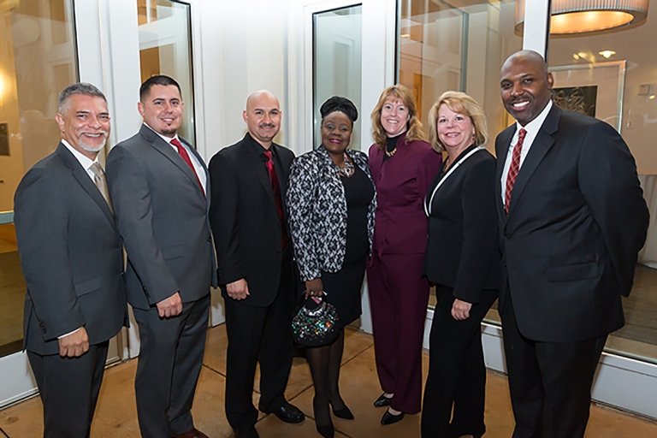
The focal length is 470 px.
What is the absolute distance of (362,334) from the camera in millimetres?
3912

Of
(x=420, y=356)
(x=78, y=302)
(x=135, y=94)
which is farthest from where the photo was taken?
(x=135, y=94)

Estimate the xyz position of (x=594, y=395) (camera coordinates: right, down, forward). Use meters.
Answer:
(1.63, 1.08, 2.88)

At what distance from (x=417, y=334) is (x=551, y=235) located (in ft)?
3.38

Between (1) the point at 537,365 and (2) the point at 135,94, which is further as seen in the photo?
(2) the point at 135,94

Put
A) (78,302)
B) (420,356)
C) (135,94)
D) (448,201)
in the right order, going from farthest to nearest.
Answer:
(135,94), (420,356), (448,201), (78,302)

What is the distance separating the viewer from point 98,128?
6.23 feet

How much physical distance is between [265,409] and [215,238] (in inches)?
42.9

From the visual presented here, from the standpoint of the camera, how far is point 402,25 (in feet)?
11.7

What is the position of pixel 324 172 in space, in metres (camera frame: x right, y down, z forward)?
(-0.02, -0.24, 2.39)

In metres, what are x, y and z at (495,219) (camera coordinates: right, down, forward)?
(0.74, 0.00, 2.09)

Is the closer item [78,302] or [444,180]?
[78,302]

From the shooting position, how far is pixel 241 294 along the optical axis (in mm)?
2355

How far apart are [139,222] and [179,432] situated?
118cm

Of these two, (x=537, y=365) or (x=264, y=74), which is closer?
(x=537, y=365)

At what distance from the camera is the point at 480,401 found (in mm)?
2375

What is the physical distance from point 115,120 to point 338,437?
2435 millimetres

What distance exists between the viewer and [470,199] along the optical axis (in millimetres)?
2078

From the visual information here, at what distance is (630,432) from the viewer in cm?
258

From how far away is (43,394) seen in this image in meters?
1.83

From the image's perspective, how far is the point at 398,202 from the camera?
8.24ft

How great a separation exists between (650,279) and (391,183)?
74.2 inches

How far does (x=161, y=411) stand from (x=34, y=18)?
2.43 metres
